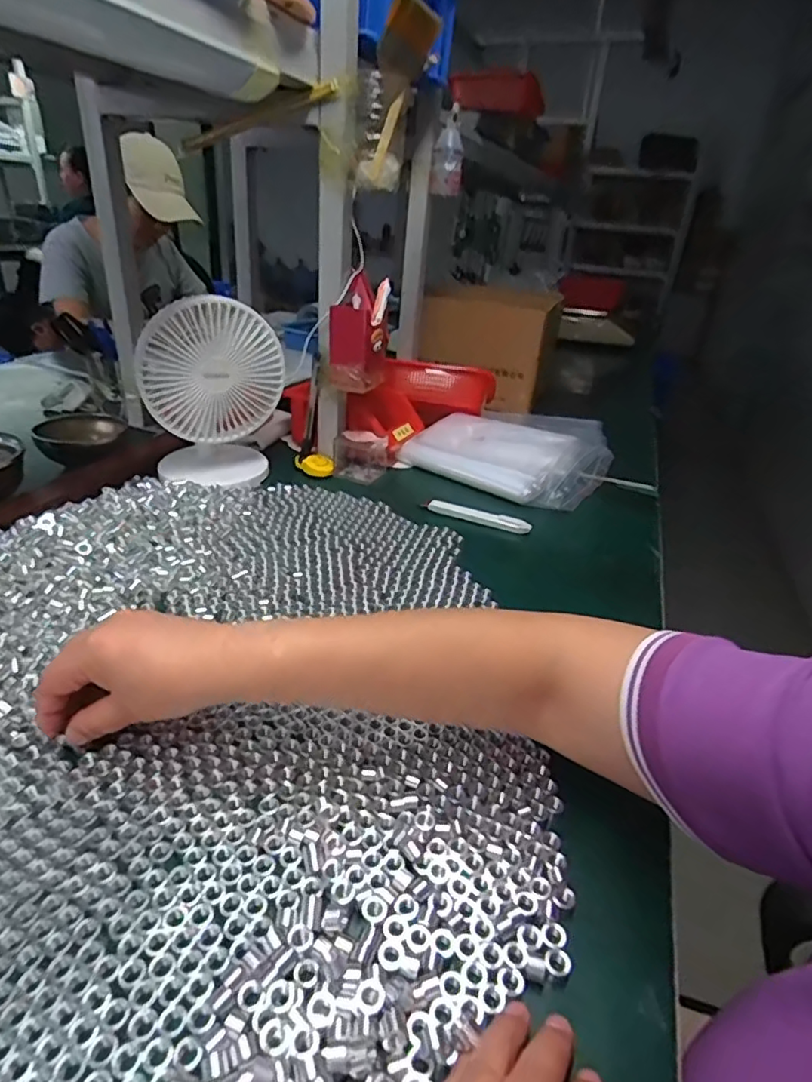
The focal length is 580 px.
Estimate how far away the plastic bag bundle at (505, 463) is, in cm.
83.6
